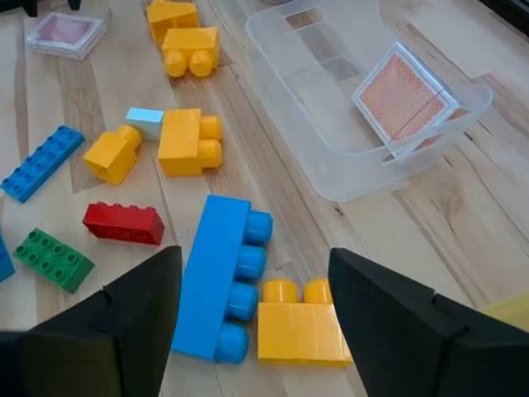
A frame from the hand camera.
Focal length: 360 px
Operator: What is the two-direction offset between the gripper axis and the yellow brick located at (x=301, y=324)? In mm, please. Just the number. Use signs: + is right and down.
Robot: (44, 113)
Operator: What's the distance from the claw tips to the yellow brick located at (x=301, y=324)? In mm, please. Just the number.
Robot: 162
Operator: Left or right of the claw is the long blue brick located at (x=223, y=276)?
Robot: left
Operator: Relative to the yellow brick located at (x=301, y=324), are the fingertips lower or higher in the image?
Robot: higher
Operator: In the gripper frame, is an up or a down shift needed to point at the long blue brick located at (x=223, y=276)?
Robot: down
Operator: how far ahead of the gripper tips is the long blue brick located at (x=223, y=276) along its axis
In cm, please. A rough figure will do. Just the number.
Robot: 14
